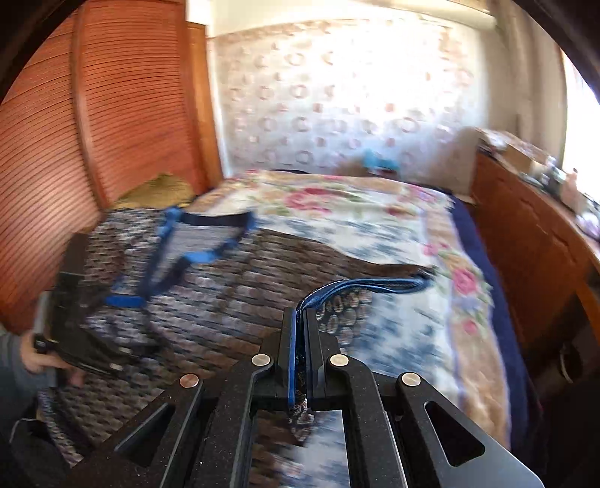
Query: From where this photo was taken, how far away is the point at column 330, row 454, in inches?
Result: It's 6.0 inches away.
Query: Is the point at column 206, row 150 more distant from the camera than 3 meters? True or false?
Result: False
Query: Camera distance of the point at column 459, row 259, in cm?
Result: Roughly 74.5 centimeters from the viewpoint.
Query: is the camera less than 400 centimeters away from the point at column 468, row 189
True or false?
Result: True
